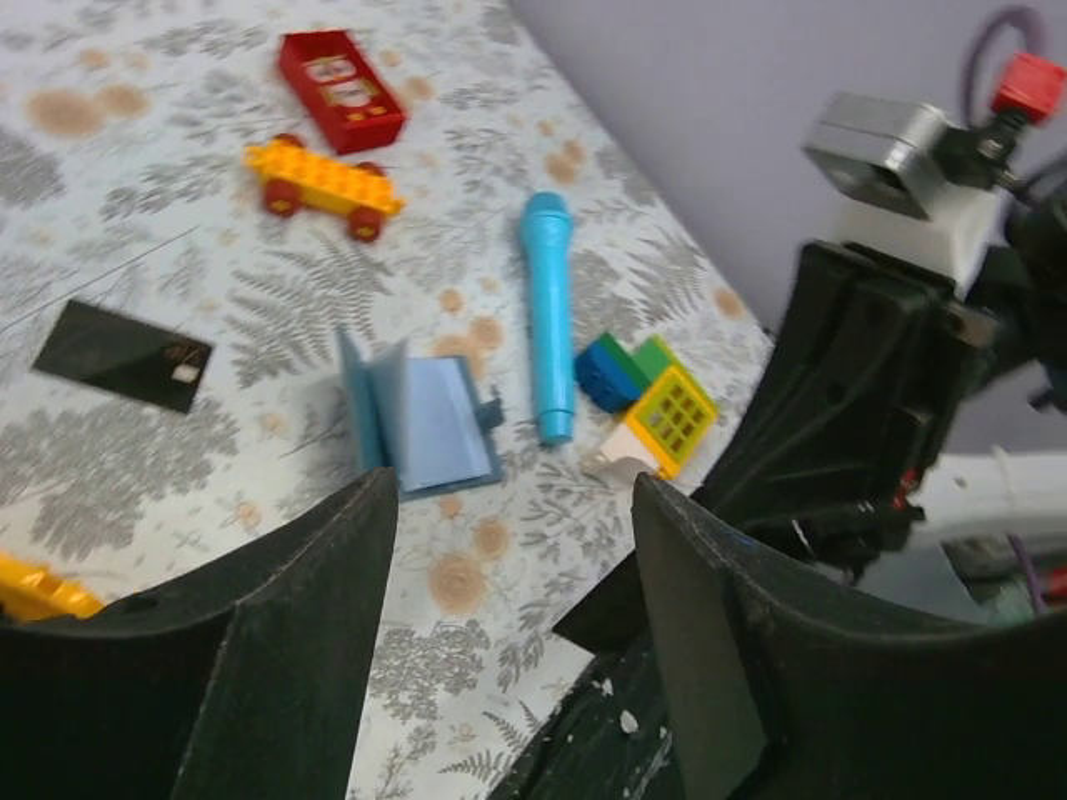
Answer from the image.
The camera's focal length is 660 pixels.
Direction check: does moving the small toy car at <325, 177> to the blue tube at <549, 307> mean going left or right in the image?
right

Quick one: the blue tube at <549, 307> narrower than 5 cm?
Yes

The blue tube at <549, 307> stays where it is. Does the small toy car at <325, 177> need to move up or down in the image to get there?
down

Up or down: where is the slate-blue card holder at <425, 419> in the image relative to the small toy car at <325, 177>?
down

